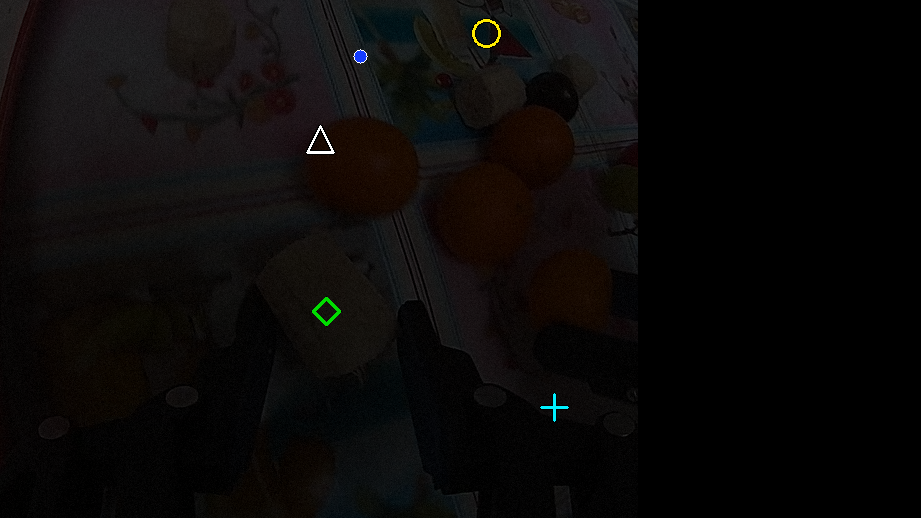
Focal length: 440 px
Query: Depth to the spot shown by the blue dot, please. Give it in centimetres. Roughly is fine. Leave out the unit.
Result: 17
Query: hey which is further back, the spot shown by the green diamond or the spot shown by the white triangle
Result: spot shown by the white triangle
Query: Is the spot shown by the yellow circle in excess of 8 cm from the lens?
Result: Yes
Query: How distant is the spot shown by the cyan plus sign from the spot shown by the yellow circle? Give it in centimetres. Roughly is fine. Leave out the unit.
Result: 19
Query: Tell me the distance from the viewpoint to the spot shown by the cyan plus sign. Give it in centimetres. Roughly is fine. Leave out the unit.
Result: 16
